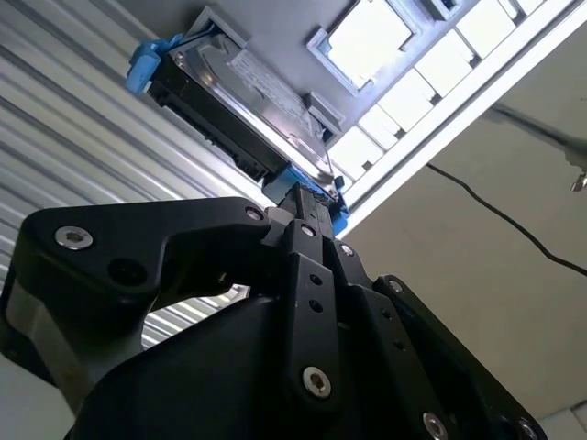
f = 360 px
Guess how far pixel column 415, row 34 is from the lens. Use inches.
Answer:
10.4
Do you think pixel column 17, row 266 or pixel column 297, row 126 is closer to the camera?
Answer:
pixel column 17, row 266
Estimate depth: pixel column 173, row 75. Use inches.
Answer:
5.7
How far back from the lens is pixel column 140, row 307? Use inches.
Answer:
2.7
